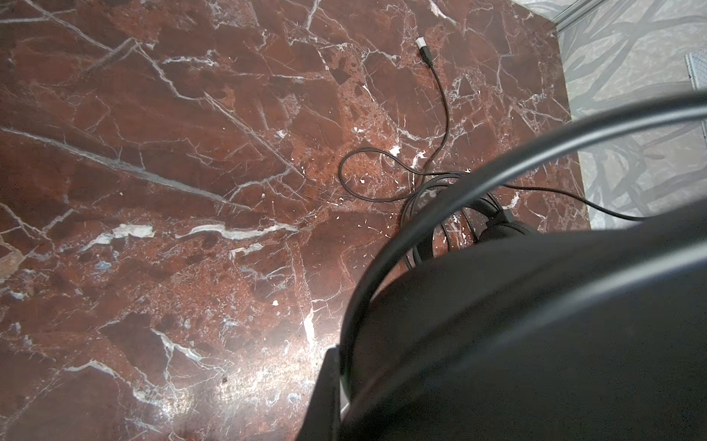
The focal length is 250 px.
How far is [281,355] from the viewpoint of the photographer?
0.292 metres

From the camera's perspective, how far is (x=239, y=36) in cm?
31.3

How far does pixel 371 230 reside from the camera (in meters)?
0.362

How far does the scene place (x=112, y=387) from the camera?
227mm

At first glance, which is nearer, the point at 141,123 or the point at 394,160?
the point at 141,123

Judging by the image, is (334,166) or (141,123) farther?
(334,166)

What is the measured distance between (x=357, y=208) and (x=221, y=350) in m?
0.224

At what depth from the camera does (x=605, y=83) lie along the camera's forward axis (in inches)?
25.42

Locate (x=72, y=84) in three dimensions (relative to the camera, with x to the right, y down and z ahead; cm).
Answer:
(-27.1, -12.3, 23.9)

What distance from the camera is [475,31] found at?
1.716ft

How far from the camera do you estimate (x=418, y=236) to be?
0.069 metres

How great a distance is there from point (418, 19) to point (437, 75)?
3.91 inches

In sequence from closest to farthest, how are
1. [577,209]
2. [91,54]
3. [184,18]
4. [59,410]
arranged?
1. [59,410]
2. [91,54]
3. [184,18]
4. [577,209]

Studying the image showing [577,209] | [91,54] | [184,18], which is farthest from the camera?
[577,209]

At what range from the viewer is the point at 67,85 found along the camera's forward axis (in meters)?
0.237

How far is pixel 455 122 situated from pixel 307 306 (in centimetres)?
39.1

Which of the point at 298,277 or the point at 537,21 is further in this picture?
the point at 537,21

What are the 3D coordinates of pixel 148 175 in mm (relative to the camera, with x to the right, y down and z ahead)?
(-211, -43, 256)

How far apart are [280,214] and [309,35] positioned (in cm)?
24.5

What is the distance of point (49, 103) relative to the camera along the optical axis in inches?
9.06

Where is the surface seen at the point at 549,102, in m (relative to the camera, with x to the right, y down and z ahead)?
(0.473, -0.268, 0.618)

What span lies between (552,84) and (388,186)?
0.573 meters

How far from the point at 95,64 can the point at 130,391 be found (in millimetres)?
300
